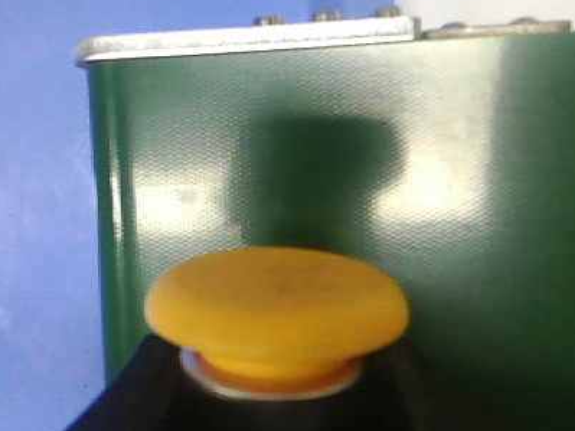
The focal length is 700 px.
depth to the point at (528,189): 0.161 metres
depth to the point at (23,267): 0.237 metres
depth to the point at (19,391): 0.237 metres
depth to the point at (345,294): 0.115 metres
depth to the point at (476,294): 0.162 metres
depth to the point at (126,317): 0.169 metres
